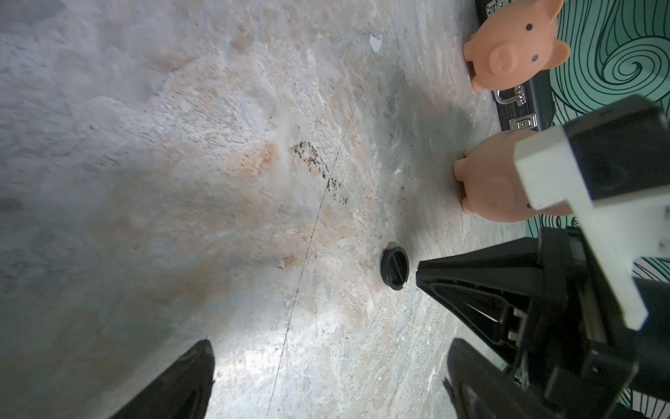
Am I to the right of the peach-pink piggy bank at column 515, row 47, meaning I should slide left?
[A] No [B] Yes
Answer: A
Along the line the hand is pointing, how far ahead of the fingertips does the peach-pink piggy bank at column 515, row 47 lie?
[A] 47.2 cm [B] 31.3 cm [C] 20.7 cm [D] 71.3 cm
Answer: B
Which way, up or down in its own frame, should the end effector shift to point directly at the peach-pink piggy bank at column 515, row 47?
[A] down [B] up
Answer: B
